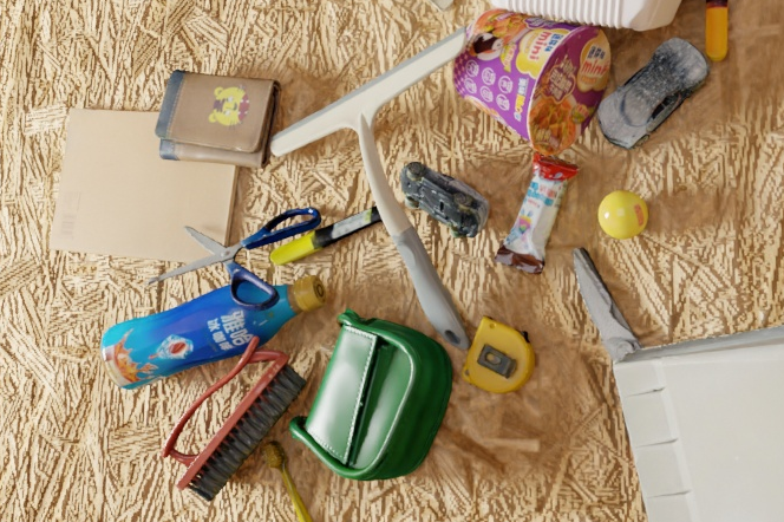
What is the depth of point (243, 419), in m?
0.924
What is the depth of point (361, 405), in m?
0.890
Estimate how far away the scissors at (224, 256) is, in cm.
98.4
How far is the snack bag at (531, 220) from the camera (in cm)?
91.8
